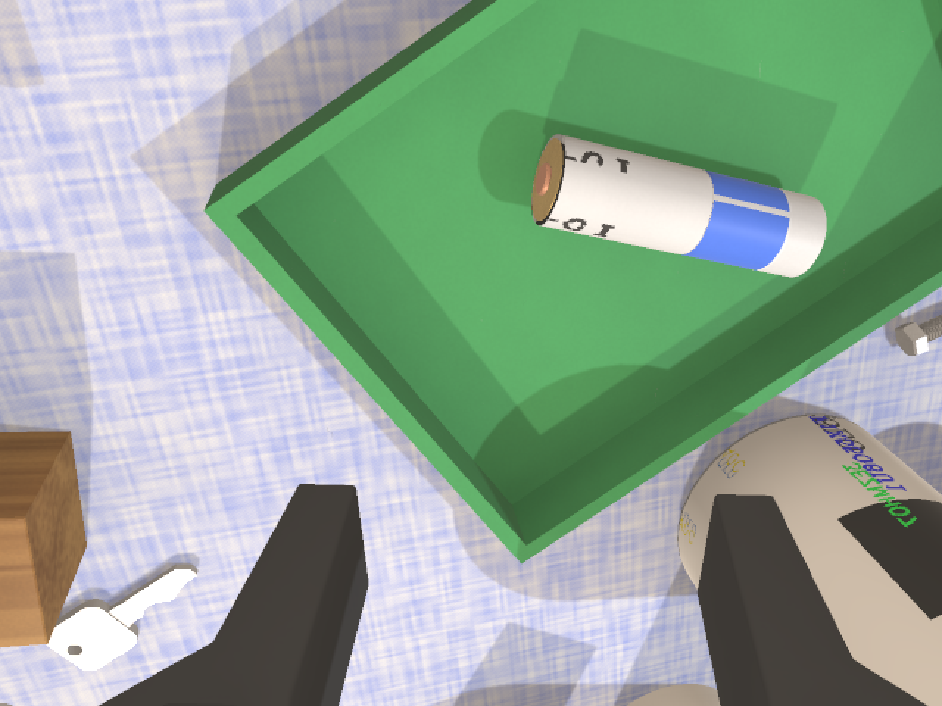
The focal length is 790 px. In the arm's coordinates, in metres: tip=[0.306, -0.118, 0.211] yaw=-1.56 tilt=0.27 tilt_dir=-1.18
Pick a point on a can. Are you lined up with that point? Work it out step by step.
Can: pixel (913, 574)
Spot straight below the gripper: (419, 232)
Error right in the picture ≈ 0.102 m
Error up in the picture ≈ -0.066 m
Picture right, in the arm's axes = (cos(yaw), sin(yaw)) = (cos(-1.56), sin(-1.56)) = (0.011, -1.000)
Picture up, in the arm's axes = (-sin(yaw), cos(yaw)) = (1.000, 0.011)
Move = error right × picture right + error up × picture up = 0.102 × (0.011, -1.000) + (-0.066) × (1.000, 0.011) = (-0.065, -0.103) m
Goal = tip + move = (0.306, -0.118) + (-0.065, -0.103) = (0.241, -0.221) m
Distance to move = √((-0.065)² + (-0.103)²) = 0.122 m
Lined up (within 0.02 m)? 0.122 ≥ 0.02, so no
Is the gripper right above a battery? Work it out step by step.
Battery: pixel (674, 208)
Spot straight below the gripper: (419, 232)
Error right in the picture ≈ 0.056 m
Error up in the picture ≈ 0.008 m
Picture right, in the arm's axes = (cos(yaw), sin(yaw)) = (cos(-1.56), sin(-1.56)) = (0.011, -1.000)
Picture up, in the arm's axes = (-sin(yaw), cos(yaw)) = (1.000, 0.011)
Move = error right × picture right + error up × picture up = 0.056 × (0.011, -1.000) + 0.008 × (1.000, 0.011) = (0.009, -0.056) m
Goal = tip + move = (0.306, -0.118) + (0.009, -0.056) = (0.315, -0.174) m
Distance to move = √(0.009² + (-0.056)²) = 0.057 m
Lined up (within 0.02 m)? 0.057 ≥ 0.02, so no
